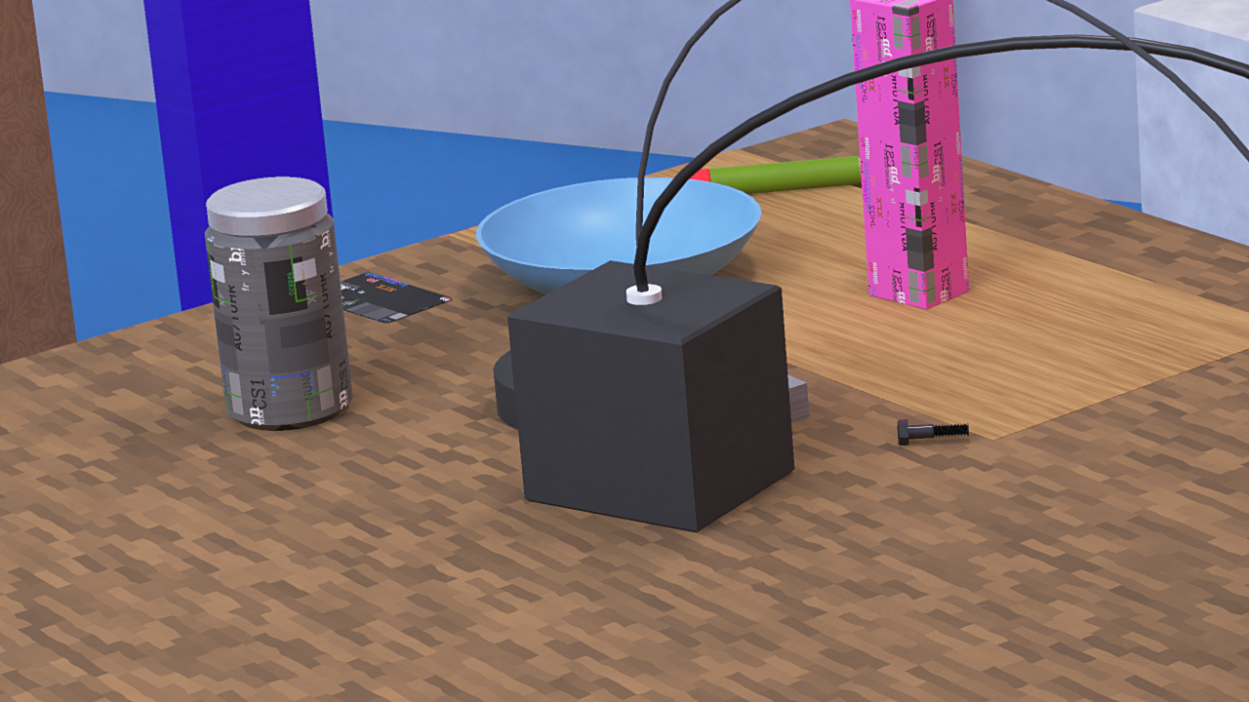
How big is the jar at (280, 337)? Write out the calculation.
Actual size ≈ 14.4 cm
Endpoints: (263, 179), (291, 429)
Size in pixels = √((291 − 263)² + (429 − 179)²) = 252 px
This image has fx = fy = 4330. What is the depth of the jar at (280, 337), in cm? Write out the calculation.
Distance from the camera = focal length × actual size ÷ size in pixels = 4330 × 14.4 ÷ 252 = 247.4 cm
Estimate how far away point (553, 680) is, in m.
2.125
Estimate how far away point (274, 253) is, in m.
2.439
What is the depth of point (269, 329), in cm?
245.5
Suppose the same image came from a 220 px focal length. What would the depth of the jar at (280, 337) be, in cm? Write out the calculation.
Distance from the camera = focal length × actual size ÷ size in pixels = 220 × 14.4 ÷ 252 = 12.6 cm
